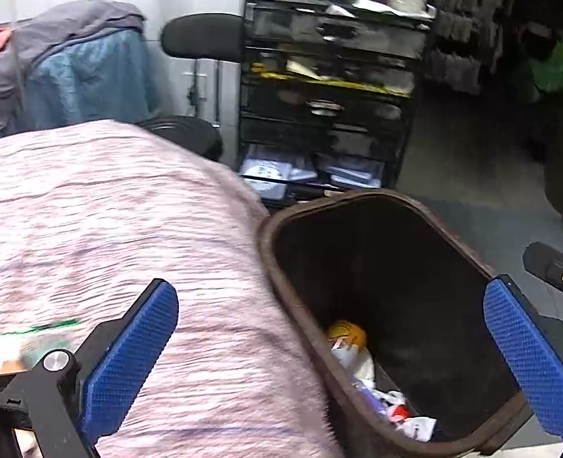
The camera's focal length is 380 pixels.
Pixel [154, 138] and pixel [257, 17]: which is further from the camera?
pixel [257, 17]

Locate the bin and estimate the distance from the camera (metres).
[307, 316], 0.318 m

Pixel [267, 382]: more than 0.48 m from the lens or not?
no

